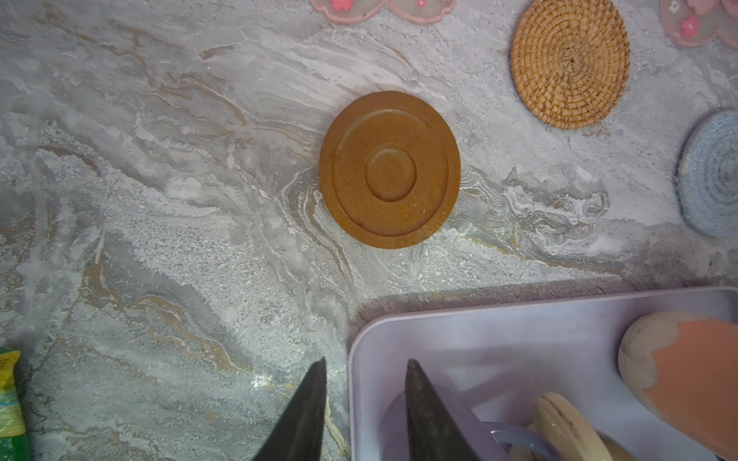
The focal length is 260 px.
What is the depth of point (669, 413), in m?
0.197
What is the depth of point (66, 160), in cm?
17.5
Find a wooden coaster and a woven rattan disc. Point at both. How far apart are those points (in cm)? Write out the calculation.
Wooden coaster: at (390, 162), depth: about 19.9 cm
Woven rattan disc: at (570, 56), depth: about 21.4 cm
Gap across the image: about 17.3 cm
Depth gap = 21.4 - 19.9 = 1.5 cm
Total distance = sqrt(gap across the image^2 + depth gap^2) = sqrt(17.3^2 + 1.5^2) = 17.4 cm
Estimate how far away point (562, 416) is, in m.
0.170
